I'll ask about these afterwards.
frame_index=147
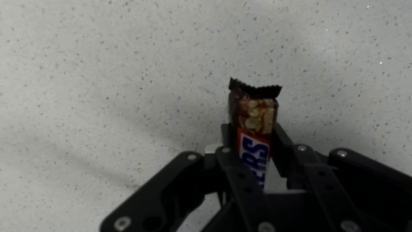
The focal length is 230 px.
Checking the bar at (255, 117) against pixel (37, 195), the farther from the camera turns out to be pixel (37, 195).
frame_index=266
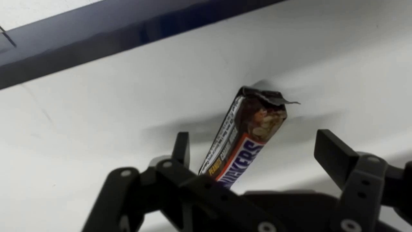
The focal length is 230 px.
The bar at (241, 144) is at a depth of 6.0 in.
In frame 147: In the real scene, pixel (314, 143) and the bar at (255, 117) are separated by 4.9 in, point to point.
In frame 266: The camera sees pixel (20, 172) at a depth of 6.2 in.
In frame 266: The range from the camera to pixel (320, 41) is 5.2 in.
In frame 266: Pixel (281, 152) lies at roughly 8.2 in from the camera.
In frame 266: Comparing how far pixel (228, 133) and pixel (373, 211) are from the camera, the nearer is pixel (373, 211).
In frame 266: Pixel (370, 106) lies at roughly 7.3 in from the camera.
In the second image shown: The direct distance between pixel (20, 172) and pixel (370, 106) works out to 10.3 in.
